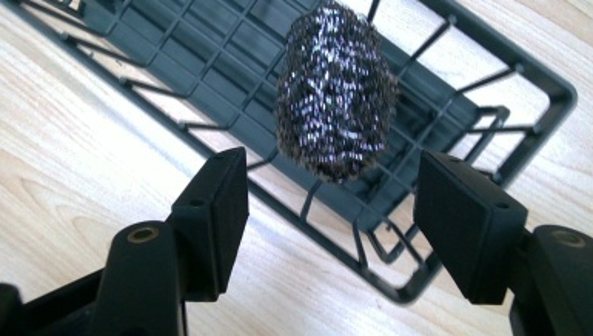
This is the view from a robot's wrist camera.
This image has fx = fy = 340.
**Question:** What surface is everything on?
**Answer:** It is a light, pale surface with a wood-grain pattern.

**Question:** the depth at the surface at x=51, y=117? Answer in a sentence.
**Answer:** That's 230 millimetres.

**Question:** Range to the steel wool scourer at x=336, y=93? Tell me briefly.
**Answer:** Estimated at 126 millimetres.

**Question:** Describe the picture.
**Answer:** A dark, glittery scourer sits in a black wire basket on a pale wood-grain surface, with black gripper fingers on either side in the foreground.

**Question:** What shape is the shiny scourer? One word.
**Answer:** Oval

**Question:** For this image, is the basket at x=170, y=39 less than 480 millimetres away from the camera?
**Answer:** Yes

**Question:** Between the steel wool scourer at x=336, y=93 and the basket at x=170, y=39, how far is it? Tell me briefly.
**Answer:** Estimated: 124 millimetres.

